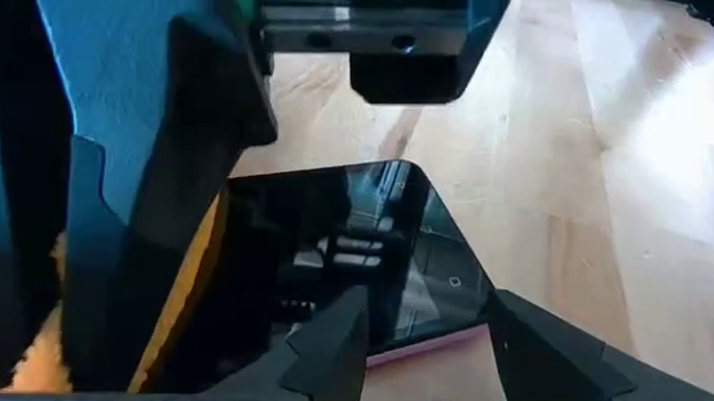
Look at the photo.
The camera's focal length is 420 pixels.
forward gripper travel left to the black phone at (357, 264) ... 0.4 inches
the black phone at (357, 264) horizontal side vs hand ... Left
